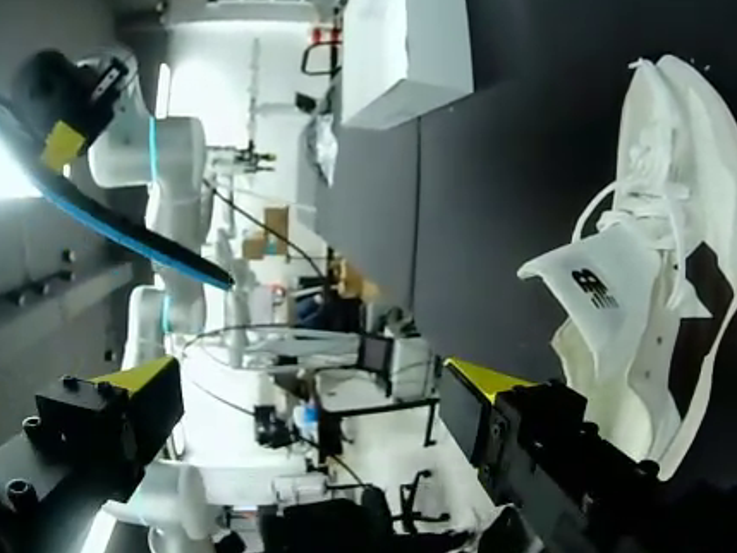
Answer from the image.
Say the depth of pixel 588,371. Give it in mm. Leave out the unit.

184

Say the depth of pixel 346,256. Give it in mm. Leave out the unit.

1214

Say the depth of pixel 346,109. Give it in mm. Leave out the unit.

706

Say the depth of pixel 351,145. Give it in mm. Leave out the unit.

1098

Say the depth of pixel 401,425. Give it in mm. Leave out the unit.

2722

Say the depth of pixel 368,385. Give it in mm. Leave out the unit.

2492

